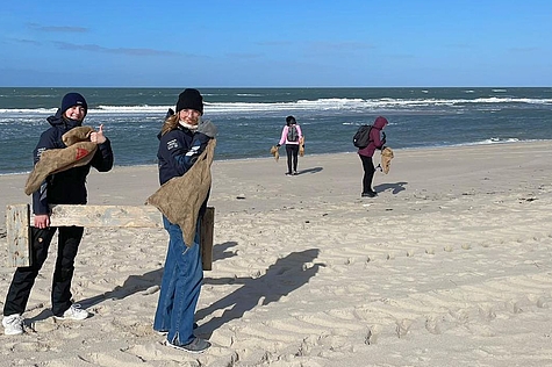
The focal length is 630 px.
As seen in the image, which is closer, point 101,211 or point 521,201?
point 101,211

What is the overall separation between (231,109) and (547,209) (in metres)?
50.2

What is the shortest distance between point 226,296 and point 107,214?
149cm

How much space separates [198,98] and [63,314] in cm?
211

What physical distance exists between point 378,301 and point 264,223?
432 centimetres

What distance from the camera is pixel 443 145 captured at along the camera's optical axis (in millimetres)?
27975

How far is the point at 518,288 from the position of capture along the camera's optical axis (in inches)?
213

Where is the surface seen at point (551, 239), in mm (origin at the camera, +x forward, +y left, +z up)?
(7297, -3138, -641)

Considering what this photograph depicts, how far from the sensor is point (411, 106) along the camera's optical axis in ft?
220

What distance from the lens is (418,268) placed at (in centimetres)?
620

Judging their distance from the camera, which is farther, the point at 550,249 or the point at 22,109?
the point at 22,109

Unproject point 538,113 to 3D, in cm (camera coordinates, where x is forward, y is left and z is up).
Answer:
(5193, -2140, 574)

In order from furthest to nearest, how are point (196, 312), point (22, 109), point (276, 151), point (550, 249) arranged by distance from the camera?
point (22, 109), point (276, 151), point (550, 249), point (196, 312)

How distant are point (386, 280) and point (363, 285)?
0.86ft

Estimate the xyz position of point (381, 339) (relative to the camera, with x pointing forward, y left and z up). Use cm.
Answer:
(430, -71, -106)

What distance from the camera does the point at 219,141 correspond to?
29.2 metres

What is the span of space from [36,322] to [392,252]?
3781mm

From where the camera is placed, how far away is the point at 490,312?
4.83m

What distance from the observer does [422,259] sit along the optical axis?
660 centimetres

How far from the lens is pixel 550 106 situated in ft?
212

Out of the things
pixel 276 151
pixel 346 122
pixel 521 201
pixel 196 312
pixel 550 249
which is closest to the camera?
pixel 196 312

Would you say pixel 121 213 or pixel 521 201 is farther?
pixel 521 201

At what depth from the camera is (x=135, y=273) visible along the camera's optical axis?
6.36 meters
